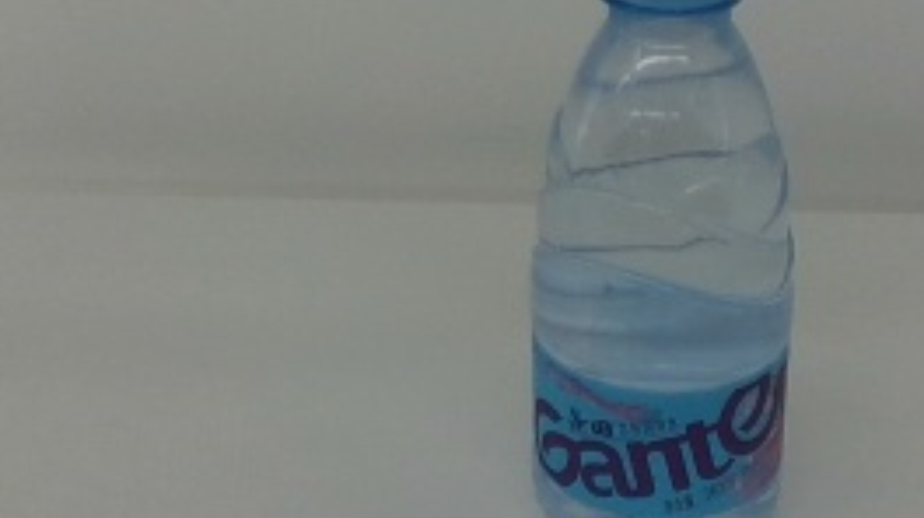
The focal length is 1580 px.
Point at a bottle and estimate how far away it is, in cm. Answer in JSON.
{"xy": [666, 243], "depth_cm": 34.8}
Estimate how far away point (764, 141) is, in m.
0.355
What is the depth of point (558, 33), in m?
0.631
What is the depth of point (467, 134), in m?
0.653
